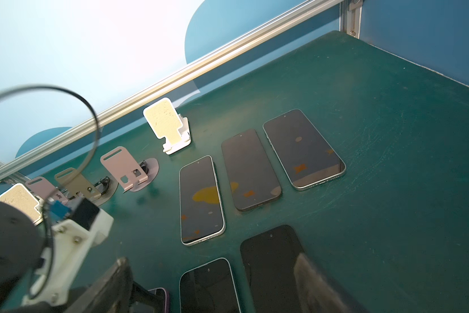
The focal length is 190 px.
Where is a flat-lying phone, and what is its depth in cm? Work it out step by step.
Location: (201, 211)
Edge pixels: (179, 203), (220, 196)
Span in pixels = √((220 − 179)² + (203 − 196)²) = 42 px
Physical span ≈ 7.3 cm
Depth = focal length × physical span / span in pixels = 190 × 7.3 / 42 = 33.0 cm
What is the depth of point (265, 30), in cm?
44.7
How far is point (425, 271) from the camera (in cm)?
16.8
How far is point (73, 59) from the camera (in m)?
0.51
